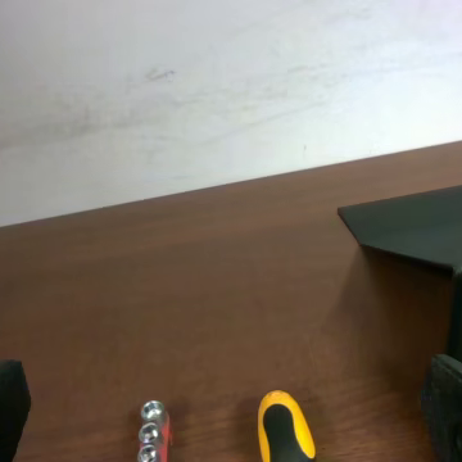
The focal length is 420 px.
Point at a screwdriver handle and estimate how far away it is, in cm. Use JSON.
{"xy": [286, 443], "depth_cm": 22.8}
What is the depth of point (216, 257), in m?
0.461
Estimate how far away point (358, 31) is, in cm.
54.6
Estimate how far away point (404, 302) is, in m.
0.352
